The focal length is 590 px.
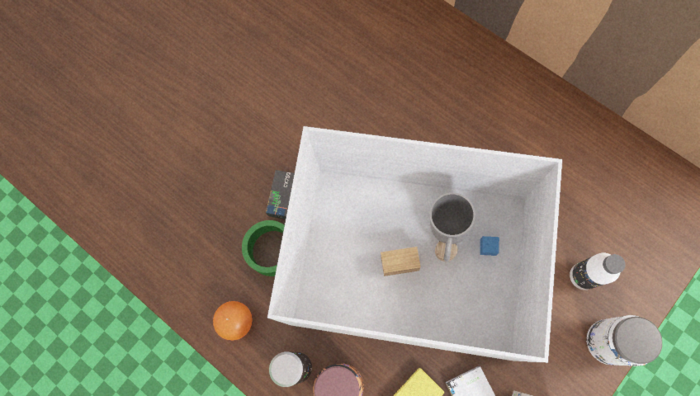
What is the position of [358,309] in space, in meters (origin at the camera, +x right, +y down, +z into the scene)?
(0.016, 0.202, 1.062)

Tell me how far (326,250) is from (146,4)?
26.12 inches

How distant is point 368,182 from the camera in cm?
112.3

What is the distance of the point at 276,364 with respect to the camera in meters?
0.918

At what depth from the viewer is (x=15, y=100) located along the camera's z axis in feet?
3.979

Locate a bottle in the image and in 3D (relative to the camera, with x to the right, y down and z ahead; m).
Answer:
(597, 271), at (0.398, 0.117, 0.945)

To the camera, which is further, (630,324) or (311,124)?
(311,124)

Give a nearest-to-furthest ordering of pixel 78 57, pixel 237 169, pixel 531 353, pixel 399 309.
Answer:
pixel 531 353, pixel 399 309, pixel 237 169, pixel 78 57

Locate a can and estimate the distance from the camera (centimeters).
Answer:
(290,369), 91.5 centimeters

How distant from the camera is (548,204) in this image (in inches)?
36.06

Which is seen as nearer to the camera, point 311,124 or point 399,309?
point 399,309

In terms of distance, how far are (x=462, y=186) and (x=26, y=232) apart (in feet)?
4.650

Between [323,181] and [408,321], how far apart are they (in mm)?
306

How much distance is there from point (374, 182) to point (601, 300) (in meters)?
0.460

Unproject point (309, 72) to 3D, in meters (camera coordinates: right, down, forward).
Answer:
(-0.081, -0.256, 1.193)

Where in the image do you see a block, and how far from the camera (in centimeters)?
(489,246), 105.0 centimeters

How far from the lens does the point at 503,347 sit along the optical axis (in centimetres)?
103.2

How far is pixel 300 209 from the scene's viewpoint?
978mm

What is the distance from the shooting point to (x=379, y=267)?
3.544 ft

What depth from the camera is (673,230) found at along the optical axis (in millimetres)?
1072
